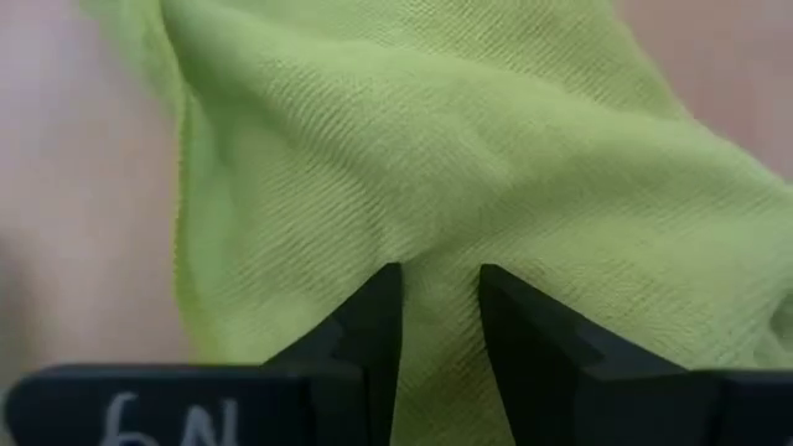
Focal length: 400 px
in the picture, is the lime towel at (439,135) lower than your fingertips No.
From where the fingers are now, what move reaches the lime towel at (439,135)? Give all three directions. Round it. Right: 0.00 m, up: 0.04 m, forward: 0.01 m.
